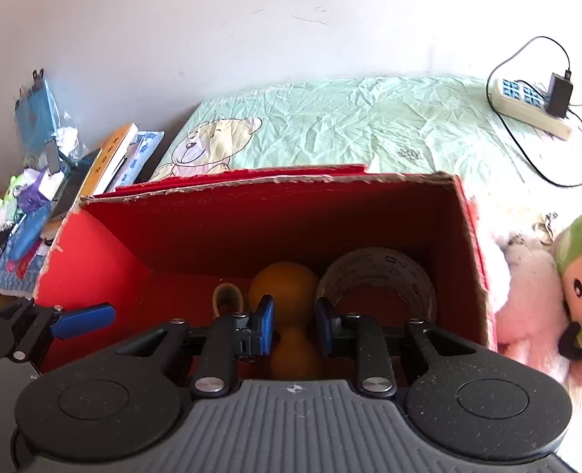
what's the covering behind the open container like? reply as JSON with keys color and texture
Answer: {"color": "pale green", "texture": "wrinkled"}
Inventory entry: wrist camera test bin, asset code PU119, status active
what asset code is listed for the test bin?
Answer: PU119
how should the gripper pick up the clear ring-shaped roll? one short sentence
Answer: Pinch it lightly across the rim so it doesn't get squashed or slip.
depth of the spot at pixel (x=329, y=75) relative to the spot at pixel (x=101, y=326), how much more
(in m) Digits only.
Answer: 0.310
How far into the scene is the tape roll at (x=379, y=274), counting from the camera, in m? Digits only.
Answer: 0.217
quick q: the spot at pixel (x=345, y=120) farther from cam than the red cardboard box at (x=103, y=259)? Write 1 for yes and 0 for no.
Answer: 1
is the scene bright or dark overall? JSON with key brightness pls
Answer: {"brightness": "bright"}
